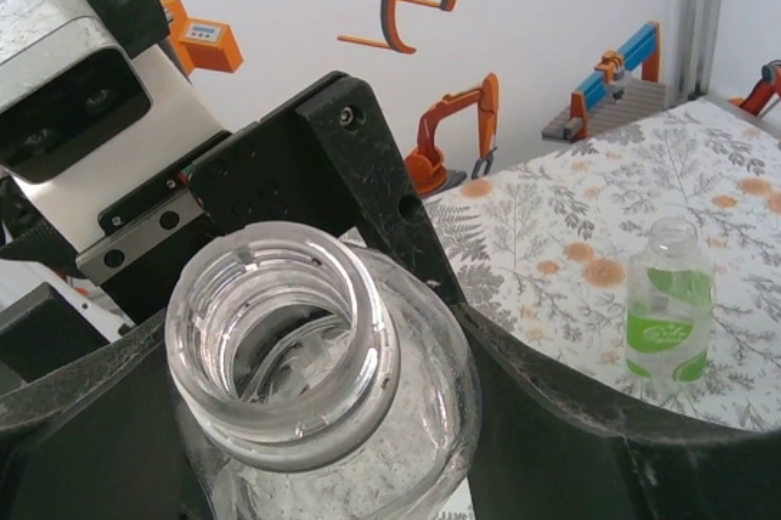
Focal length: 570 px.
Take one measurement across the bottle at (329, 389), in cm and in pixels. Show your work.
Actual size ~ 6.0 cm
Edge pixels: (186, 445), (465, 337)
Size in the image = sqrt((465 - 186)**2 + (445 - 337)**2) = 299 px
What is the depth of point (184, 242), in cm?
17.8
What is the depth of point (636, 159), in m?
0.700
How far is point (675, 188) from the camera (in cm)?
64.2
